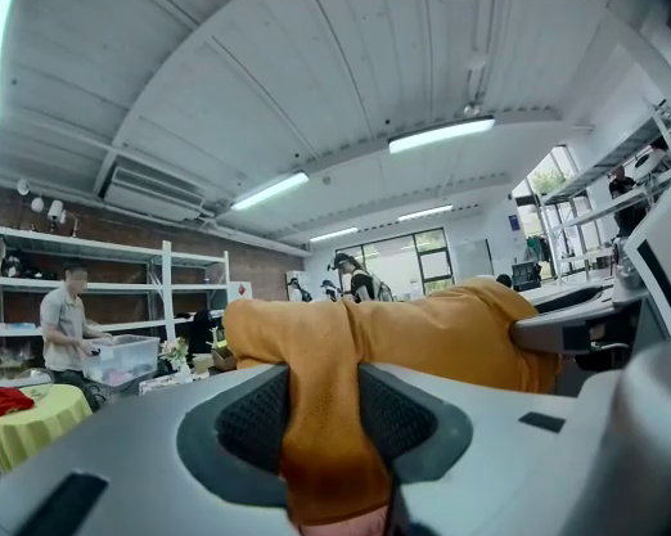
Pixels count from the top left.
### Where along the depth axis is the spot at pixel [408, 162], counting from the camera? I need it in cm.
277.7 cm.

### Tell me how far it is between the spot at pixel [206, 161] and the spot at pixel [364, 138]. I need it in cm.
200.5 cm.

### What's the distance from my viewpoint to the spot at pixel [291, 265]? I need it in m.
5.425 m.

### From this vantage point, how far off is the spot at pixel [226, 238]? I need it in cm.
360.9 cm.

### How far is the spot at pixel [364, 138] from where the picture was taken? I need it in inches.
84.9 in.

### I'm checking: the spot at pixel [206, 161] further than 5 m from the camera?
No.

